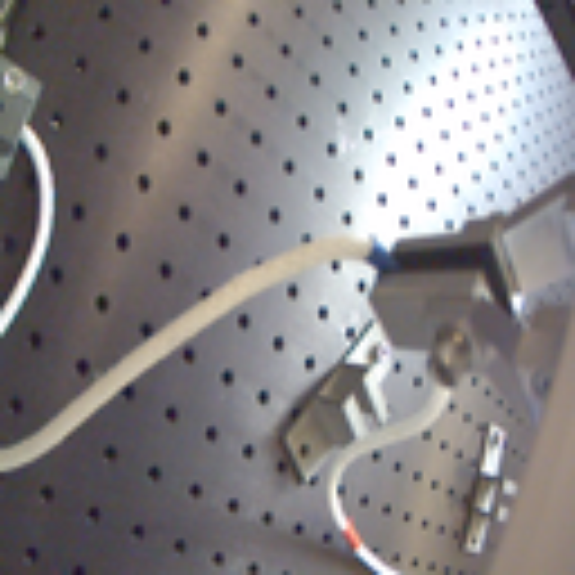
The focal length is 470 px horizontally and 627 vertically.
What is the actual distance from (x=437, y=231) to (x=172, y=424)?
0.23 meters

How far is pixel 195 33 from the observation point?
0.24 m

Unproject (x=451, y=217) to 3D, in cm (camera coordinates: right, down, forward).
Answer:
(12.8, -4.4, 36.2)

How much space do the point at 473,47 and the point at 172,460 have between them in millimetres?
363

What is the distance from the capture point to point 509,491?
16.10 inches

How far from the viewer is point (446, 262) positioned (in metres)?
0.13

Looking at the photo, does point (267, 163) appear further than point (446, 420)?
No

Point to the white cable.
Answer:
[204,312]

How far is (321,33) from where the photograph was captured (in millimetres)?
286

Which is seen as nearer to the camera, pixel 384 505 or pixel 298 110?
pixel 298 110

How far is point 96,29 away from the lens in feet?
0.67

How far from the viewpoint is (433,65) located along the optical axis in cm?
35.2

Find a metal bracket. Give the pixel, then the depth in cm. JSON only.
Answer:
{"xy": [343, 415], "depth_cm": 26.2}

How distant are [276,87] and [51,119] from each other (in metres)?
0.13

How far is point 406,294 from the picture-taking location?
0.12m

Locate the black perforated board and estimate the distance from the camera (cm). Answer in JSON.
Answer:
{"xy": [249, 137], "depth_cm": 25.6}

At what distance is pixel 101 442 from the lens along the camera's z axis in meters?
0.21

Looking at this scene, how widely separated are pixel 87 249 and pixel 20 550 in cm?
11.2

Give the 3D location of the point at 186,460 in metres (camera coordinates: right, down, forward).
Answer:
(-0.054, 0.066, 0.234)

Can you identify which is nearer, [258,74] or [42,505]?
[42,505]
